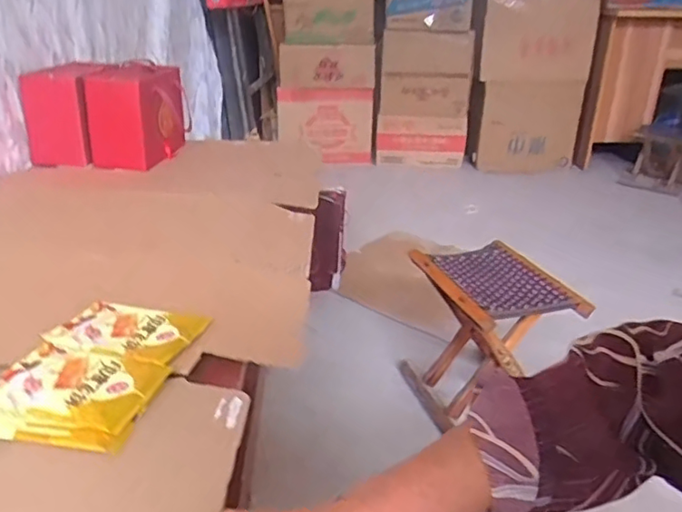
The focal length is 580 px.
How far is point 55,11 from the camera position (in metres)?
1.378

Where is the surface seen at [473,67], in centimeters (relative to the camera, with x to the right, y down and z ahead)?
(62.3, -88.4, 274.0)

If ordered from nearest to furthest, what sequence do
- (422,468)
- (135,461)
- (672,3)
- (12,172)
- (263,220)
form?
(422,468), (135,461), (263,220), (12,172), (672,3)

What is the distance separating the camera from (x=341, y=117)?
9.126 feet

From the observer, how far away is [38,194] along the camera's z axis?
1095 mm

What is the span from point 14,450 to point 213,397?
6.92 inches

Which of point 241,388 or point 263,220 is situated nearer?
point 241,388

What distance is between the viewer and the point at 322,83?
2.722m

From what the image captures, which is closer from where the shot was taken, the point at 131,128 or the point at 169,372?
the point at 169,372

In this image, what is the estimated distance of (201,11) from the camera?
244.1 cm

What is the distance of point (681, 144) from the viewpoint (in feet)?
8.118

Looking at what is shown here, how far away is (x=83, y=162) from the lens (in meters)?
1.277

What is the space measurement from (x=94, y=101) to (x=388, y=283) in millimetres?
1127

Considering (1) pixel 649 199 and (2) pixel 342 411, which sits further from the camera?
(1) pixel 649 199

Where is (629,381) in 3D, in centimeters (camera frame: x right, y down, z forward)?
(17.6, 7.6, 35.7)

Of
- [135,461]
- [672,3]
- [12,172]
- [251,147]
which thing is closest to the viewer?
[135,461]

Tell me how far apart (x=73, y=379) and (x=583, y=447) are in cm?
45.7

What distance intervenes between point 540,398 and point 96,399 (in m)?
0.395

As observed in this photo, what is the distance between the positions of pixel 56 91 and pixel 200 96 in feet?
4.503

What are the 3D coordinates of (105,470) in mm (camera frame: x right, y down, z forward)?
(-195, 177, 479)

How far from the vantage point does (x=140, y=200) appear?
1.016m

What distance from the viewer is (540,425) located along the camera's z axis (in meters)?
0.349

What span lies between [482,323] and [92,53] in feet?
4.070
